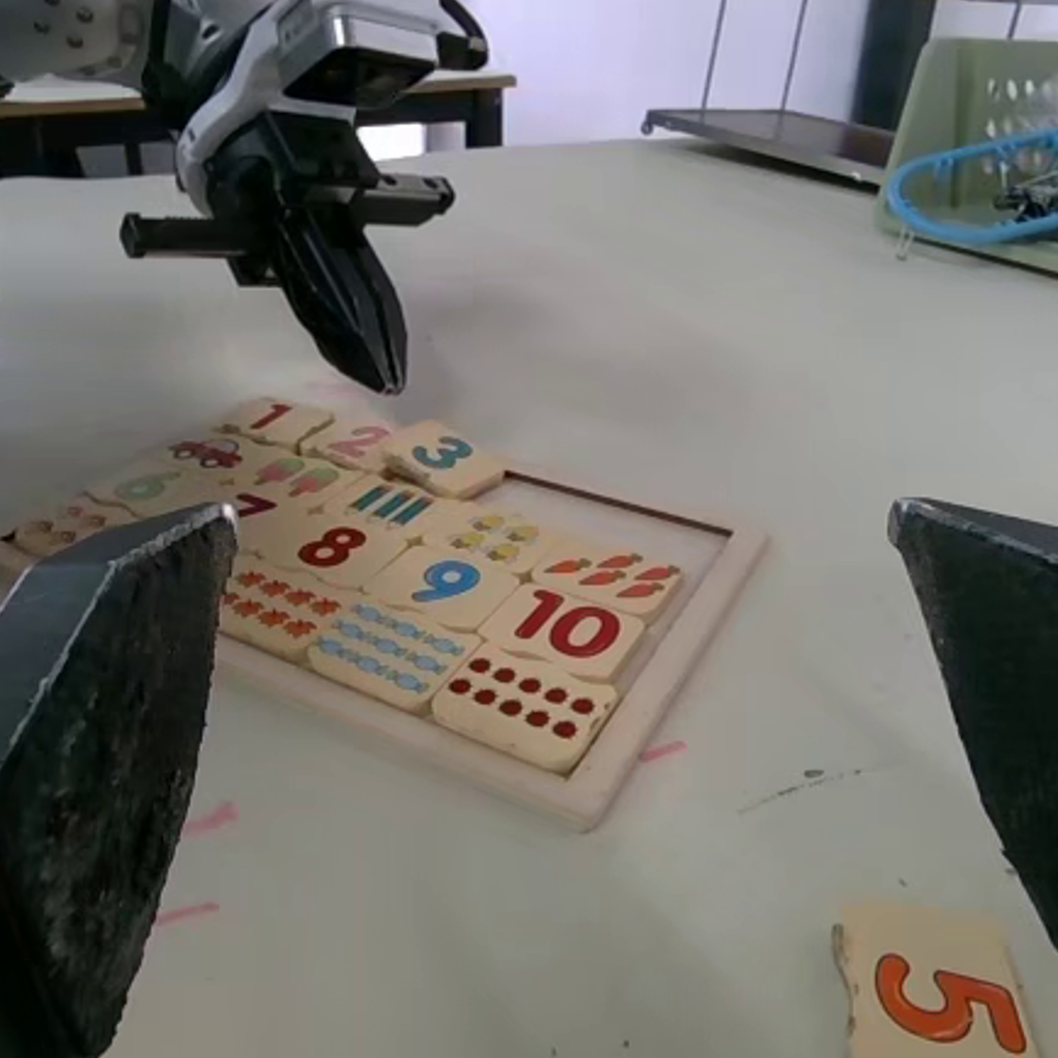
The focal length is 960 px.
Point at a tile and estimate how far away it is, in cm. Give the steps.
Pixel: (525, 708)
Endpoints: (450, 675), (595, 735)
Size in pixels = sqrt((595 - 450)^2 + (735 - 675)^2) = 157 px
Real size ≈ 3.6 cm
Depth = focal length * real size / size in pixels = 960 * 3.6 / 157 = 22.0 cm
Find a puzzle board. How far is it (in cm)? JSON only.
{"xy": [713, 557], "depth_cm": 27.0}
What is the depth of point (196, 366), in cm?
40.7
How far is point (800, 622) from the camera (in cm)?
24.3
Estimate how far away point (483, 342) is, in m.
0.42
